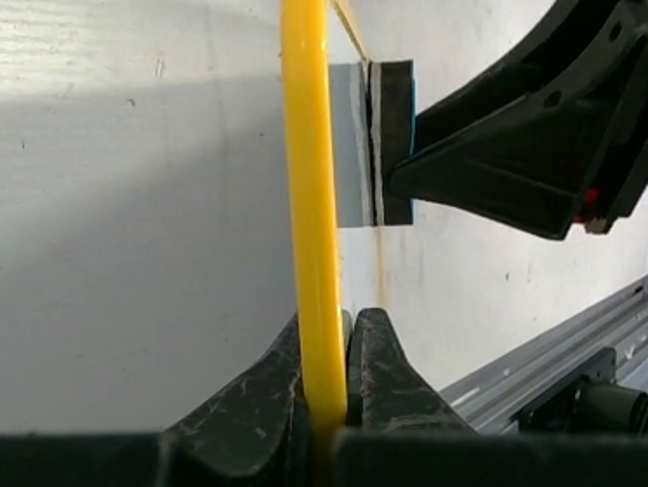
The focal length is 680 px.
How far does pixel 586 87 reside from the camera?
0.245m

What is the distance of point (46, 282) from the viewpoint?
10.01 inches

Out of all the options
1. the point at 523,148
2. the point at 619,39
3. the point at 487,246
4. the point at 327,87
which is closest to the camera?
the point at 327,87

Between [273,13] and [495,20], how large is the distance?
0.215m

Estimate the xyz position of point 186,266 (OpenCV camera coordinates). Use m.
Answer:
(-0.059, 0.010, 0.299)

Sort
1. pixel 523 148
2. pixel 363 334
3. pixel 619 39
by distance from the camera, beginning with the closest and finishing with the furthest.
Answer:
pixel 363 334 < pixel 619 39 < pixel 523 148

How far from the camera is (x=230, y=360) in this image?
1.056ft

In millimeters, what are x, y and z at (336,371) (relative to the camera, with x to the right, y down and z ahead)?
(2, 17, 91)

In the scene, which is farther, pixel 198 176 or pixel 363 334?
pixel 198 176

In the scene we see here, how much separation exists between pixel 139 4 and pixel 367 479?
0.883 ft

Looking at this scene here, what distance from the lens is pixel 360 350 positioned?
0.370ft

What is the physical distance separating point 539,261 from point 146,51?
1.273ft

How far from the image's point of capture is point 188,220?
29.8cm

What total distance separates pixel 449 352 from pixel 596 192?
209mm

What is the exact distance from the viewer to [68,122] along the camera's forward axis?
0.838 ft

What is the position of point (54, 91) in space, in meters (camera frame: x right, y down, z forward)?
(-0.096, -0.054, 0.251)

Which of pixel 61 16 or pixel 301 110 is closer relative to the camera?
pixel 301 110

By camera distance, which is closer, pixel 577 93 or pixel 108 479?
pixel 108 479

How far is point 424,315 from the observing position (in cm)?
43.8

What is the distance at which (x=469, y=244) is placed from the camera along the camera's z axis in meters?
0.472

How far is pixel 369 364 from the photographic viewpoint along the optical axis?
0.348ft

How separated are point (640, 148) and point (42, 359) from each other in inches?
9.44

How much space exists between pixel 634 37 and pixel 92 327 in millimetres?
227
